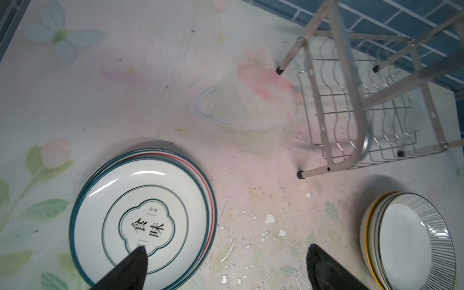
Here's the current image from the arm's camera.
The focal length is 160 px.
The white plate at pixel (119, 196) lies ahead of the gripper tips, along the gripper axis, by 0.130 m.
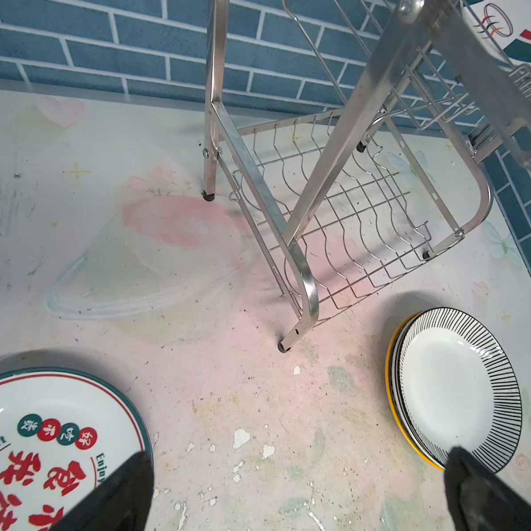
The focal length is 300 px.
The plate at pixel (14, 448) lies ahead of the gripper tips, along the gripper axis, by 0.115 m.
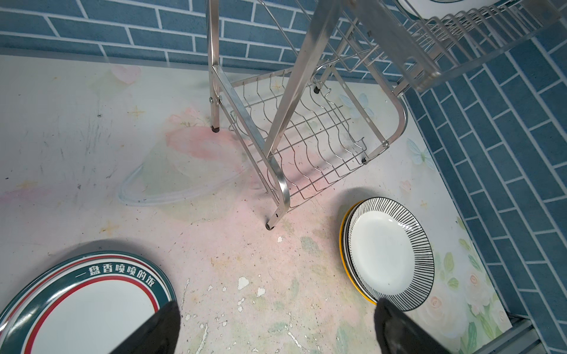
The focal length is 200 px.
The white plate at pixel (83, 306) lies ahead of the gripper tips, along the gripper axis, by 0.111 m.
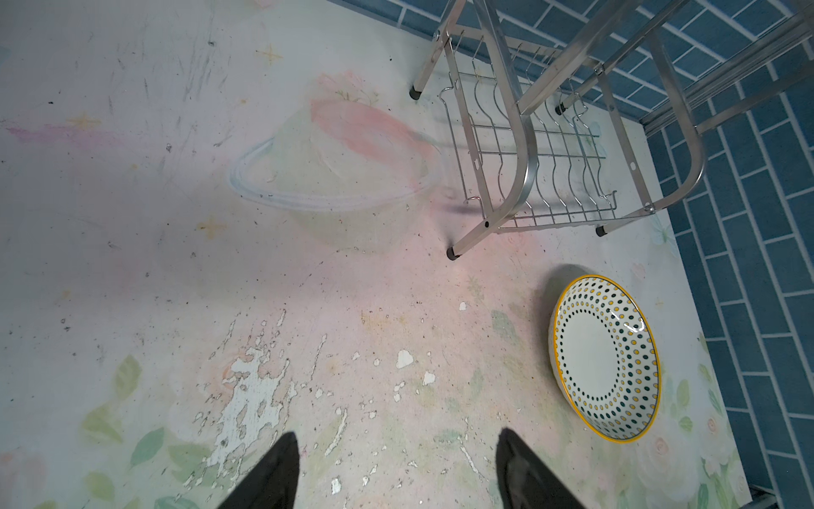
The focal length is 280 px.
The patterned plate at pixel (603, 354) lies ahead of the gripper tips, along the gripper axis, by 0.259 m.
